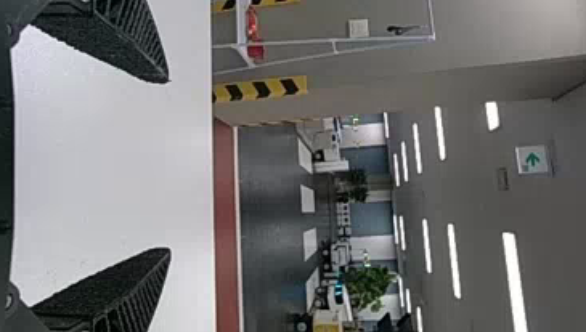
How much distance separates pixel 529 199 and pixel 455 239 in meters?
2.851

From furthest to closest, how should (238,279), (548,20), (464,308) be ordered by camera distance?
(464,308) → (238,279) → (548,20)

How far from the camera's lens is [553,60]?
1.991 meters

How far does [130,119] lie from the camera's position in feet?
1.409

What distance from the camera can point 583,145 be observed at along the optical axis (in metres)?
2.386

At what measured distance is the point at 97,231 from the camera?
362 millimetres

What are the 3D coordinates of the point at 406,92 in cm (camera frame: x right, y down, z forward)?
(80.9, -52.5, 244.1)

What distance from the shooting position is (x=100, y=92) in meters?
0.382

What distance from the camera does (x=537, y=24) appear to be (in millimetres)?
2014

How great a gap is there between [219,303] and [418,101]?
7.036 ft

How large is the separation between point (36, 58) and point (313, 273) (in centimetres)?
760.6

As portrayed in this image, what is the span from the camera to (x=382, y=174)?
1052.5cm

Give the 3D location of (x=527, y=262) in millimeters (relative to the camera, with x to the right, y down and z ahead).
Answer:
(2323, 955, 3352)

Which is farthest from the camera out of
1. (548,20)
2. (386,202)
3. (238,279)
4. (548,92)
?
(386,202)

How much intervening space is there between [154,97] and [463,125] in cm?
530.0

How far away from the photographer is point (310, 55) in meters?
2.143

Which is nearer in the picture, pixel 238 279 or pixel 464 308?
pixel 238 279

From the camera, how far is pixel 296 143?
668.5cm

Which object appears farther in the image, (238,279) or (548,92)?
(238,279)

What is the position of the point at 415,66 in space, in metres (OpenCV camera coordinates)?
(0.755, -0.617, 2.122)

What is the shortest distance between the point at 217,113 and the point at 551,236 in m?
2.972

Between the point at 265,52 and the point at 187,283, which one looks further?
the point at 265,52

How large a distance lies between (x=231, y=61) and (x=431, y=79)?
130.7 centimetres
